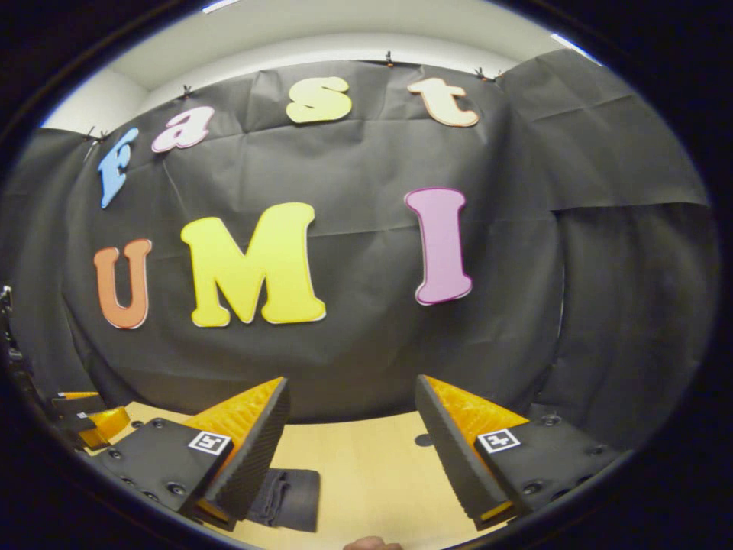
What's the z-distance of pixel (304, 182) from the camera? 22.0 inches.
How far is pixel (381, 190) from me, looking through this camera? 23.3 inches.
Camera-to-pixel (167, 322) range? 19.7 inches.
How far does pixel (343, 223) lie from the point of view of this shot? 22.3 inches.
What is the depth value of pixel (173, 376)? 19.9 inches.
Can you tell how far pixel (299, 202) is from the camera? 21.7 inches.
